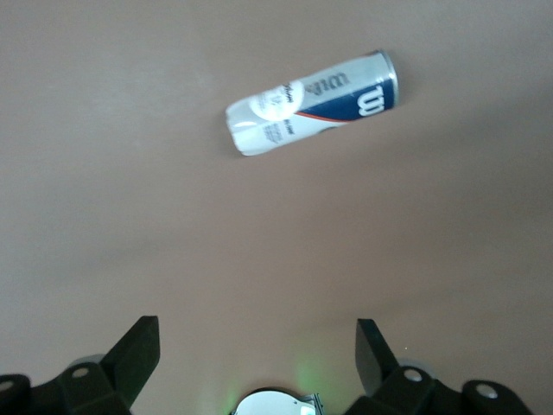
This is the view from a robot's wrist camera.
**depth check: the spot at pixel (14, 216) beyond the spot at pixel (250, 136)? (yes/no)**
Yes.

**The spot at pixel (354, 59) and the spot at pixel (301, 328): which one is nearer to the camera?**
spot at pixel (354, 59)

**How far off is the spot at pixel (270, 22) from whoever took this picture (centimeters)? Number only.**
44.2

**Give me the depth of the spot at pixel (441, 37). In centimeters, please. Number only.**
44.4

